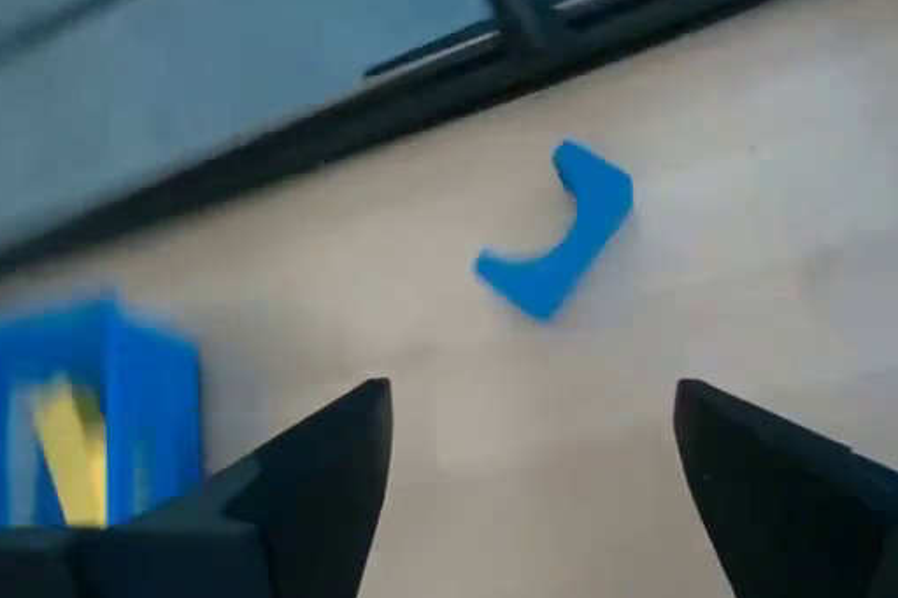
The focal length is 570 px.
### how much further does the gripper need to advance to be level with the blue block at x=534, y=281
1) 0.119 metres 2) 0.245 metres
1) 0.119 metres

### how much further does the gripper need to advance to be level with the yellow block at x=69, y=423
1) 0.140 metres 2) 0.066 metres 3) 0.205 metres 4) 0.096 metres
1) 0.140 metres

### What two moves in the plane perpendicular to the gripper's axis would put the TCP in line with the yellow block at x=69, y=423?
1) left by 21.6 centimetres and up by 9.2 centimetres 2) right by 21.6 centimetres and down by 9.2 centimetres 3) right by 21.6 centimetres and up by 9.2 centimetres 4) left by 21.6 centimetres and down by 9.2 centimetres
4) left by 21.6 centimetres and down by 9.2 centimetres

